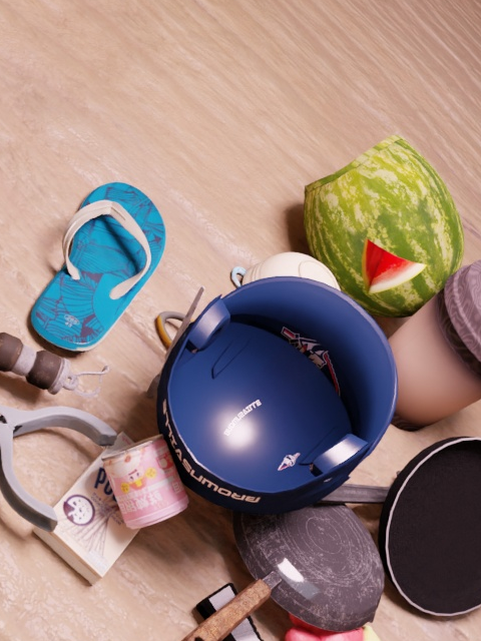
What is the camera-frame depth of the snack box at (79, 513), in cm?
93.7
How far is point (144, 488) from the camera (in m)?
0.876
